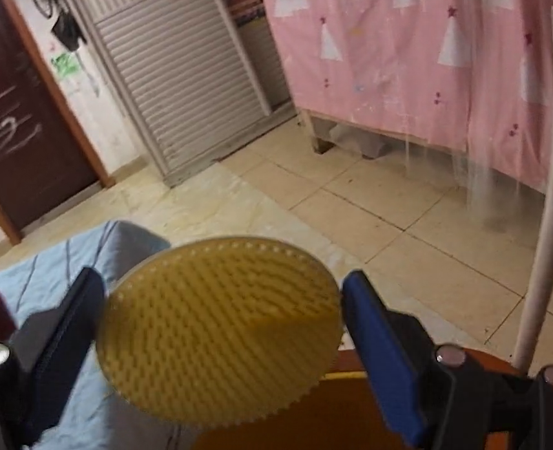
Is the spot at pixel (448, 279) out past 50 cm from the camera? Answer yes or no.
Yes
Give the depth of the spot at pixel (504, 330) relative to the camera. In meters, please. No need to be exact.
About 0.91 m
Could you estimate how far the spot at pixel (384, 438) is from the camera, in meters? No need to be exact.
About 0.34 m
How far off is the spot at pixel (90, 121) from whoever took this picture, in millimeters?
About 2420 mm
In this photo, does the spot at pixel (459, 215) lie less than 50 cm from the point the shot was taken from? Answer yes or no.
No
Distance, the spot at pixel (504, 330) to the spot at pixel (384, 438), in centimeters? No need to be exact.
About 76 cm
